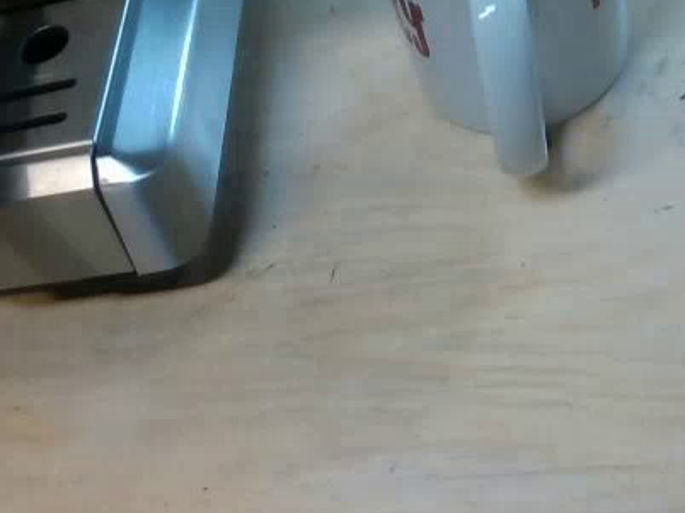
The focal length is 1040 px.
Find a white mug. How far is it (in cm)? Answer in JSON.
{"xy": [517, 14], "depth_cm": 30.2}
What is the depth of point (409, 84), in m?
0.40
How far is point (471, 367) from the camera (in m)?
0.33
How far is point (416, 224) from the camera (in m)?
0.37
